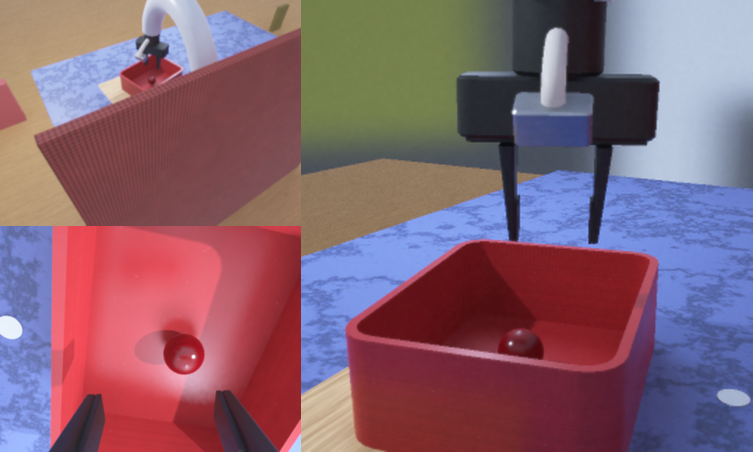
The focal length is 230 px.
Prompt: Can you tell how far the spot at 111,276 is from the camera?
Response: Roughly 8.4 inches.

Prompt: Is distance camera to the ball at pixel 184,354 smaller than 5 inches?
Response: No.

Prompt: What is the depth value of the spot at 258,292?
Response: 8.7 inches from the camera.

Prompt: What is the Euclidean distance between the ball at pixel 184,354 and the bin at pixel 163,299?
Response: Estimated: 2.2 inches.

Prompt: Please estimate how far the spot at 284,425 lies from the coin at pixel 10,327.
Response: Straight line: 10.7 inches.

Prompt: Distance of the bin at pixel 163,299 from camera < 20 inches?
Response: Yes.

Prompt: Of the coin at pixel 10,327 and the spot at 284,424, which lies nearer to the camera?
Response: Closer: the spot at 284,424

